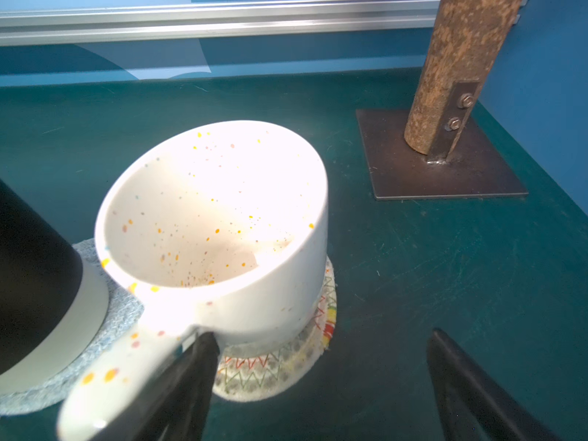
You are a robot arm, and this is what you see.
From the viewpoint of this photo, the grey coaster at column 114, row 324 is 18 cm away.
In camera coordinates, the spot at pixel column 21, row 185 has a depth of 27 cm.
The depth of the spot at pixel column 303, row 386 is 15 cm.
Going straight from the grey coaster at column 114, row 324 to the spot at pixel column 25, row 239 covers 7 cm.
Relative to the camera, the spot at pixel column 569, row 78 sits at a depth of 24 cm.
